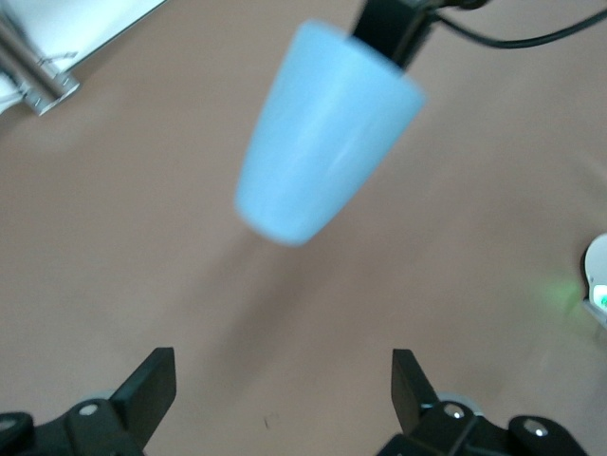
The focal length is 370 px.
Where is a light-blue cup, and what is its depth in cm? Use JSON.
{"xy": [340, 104], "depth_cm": 26.8}
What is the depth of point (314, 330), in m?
0.634
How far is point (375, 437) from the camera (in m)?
0.619
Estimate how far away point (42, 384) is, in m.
0.563
